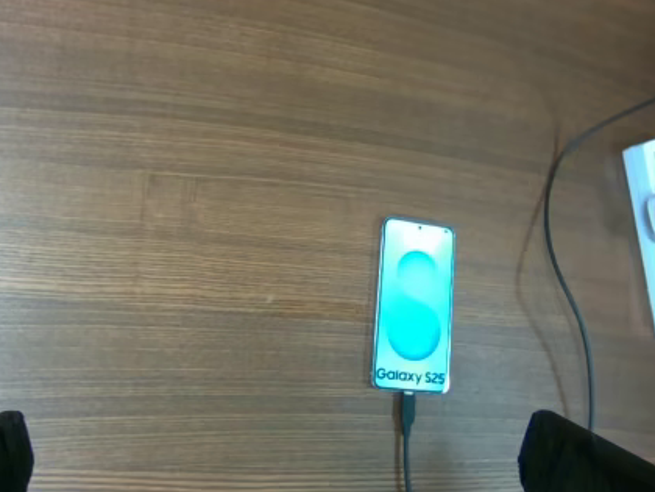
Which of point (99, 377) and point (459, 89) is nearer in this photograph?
point (99, 377)

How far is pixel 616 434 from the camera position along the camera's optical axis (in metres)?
0.51

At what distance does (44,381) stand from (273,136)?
10.30 inches

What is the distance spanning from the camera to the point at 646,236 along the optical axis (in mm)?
549

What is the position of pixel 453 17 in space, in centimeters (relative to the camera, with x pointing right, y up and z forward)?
(12.3, 22.6, 51.9)

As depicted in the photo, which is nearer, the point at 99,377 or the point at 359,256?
the point at 99,377

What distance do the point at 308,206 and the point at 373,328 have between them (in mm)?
118

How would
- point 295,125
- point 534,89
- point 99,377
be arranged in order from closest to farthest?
point 99,377, point 295,125, point 534,89

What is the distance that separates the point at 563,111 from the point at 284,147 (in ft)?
1.01

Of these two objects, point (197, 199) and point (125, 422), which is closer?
point (125, 422)

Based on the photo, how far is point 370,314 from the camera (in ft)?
1.43

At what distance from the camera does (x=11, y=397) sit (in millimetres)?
329

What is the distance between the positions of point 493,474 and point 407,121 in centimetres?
32.6

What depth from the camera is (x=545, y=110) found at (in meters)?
0.54

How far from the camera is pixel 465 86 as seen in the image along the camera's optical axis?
511 mm

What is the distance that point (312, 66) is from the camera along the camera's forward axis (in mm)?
455

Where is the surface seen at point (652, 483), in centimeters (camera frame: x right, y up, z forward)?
(4.2, -3.1, 6.9)

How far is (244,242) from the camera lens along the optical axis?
0.41 metres

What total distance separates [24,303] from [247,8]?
1.004 ft

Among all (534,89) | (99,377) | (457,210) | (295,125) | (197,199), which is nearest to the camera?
(99,377)

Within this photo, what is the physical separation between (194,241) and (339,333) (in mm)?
141

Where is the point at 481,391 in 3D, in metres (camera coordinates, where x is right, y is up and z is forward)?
(0.136, -0.130, 0.462)

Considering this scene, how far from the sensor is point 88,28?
39.0 cm
